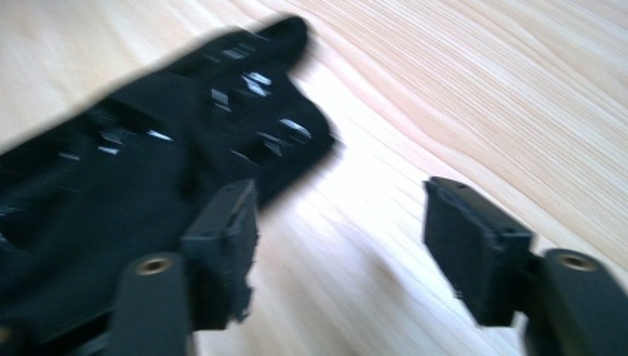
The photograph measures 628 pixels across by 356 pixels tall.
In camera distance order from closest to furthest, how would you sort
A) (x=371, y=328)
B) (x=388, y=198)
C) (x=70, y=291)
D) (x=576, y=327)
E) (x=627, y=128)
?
(x=576, y=327), (x=70, y=291), (x=371, y=328), (x=388, y=198), (x=627, y=128)

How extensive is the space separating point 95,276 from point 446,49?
199 mm

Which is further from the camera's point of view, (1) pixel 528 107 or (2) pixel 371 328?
(1) pixel 528 107

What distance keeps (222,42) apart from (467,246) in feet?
0.508

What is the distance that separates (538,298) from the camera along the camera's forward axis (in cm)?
6.3

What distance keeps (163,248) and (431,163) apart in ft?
0.378

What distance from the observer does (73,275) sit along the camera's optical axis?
0.093 meters

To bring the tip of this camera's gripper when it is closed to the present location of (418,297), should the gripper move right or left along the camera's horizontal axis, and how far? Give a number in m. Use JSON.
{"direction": "right", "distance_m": 0.030}

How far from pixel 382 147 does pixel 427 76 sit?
5.6cm

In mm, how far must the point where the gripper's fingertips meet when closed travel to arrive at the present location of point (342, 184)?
29

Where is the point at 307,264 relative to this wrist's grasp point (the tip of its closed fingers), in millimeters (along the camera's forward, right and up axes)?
(11, -11, -27)

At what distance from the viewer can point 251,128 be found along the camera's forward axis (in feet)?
0.476

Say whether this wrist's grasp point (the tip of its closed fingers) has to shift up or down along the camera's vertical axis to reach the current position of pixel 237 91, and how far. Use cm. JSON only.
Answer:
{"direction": "up", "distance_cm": 4.8}

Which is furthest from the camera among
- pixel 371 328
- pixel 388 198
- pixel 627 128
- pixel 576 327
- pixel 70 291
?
pixel 627 128

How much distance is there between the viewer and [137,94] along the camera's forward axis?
145 millimetres

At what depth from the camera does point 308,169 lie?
14.4cm

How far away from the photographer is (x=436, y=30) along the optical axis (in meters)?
0.196

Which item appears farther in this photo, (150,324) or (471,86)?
(471,86)

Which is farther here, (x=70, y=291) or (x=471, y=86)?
(x=471, y=86)

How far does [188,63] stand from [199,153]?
0.218 feet

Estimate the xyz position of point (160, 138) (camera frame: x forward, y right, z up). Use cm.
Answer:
(13.6, -6.5, 1.6)

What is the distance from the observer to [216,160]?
0.119 m

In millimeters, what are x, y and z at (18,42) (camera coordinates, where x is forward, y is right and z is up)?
(180, -166, 76)

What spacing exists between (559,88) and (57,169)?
0.241 meters

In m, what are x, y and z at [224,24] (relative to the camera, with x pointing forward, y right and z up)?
(0.192, -0.053, 0.092)

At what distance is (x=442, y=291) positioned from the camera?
0.396 ft

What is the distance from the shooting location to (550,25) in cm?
20.2
